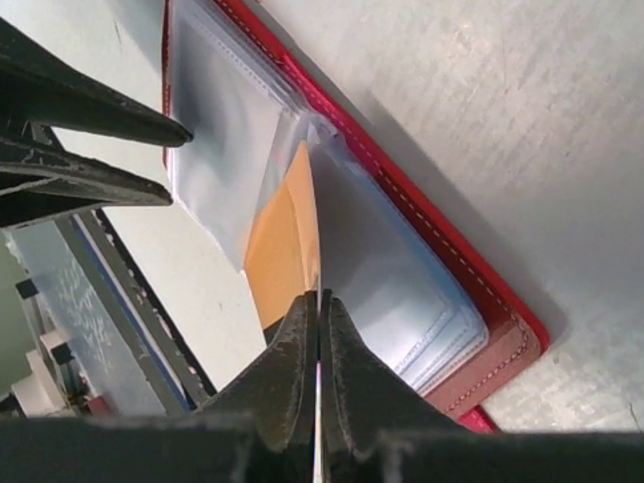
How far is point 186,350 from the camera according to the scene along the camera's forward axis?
1.200 ft

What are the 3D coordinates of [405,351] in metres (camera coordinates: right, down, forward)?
(0.022, 0.029, 0.151)

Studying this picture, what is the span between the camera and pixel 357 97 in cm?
14.6

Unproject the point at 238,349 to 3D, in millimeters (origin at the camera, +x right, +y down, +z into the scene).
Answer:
(-42, 55, 291)

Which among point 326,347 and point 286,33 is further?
point 286,33

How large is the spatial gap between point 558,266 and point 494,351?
2.8 cm

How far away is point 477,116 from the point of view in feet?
0.392

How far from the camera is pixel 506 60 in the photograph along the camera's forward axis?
0.109 metres

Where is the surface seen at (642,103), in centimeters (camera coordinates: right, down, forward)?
(5.2, -2.3, 9.3)

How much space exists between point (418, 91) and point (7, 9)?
36.6 cm

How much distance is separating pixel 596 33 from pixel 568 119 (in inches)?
0.61

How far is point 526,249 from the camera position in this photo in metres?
0.123

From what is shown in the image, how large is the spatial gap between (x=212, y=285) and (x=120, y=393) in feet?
1.333

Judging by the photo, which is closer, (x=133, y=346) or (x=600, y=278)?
(x=600, y=278)

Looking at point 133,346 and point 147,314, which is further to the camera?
point 133,346

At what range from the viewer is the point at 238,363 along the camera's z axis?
0.984 feet

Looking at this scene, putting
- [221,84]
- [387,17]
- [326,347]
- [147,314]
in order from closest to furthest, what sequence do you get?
[326,347], [387,17], [221,84], [147,314]

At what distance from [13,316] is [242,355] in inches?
69.99

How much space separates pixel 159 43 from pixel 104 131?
4.3cm

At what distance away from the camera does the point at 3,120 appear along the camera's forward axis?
0.688 ft

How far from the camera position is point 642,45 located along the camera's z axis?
8.9 centimetres

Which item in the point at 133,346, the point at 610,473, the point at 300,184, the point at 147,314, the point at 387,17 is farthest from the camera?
the point at 133,346

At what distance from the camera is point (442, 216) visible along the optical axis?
137 millimetres
